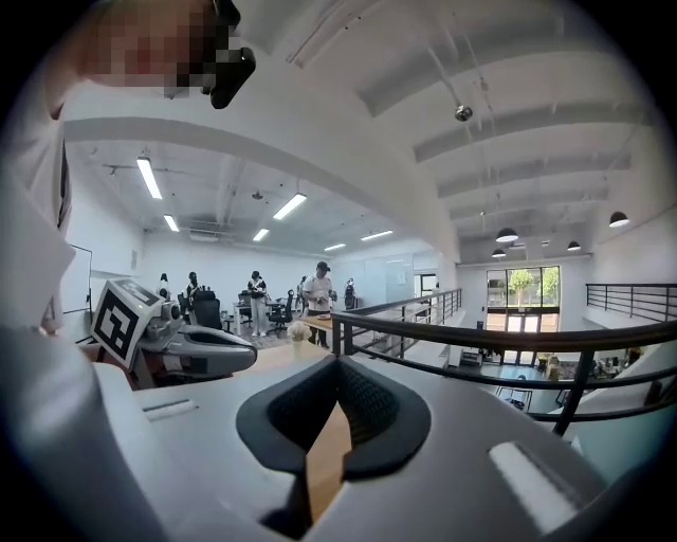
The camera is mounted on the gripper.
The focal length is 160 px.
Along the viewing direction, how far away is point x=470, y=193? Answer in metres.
3.356 metres
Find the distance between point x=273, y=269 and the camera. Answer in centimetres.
623.4 centimetres
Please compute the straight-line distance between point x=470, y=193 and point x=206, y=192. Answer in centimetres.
680.9 centimetres
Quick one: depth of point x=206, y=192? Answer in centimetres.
297.7 centimetres
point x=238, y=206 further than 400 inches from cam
No
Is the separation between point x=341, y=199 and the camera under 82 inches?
No
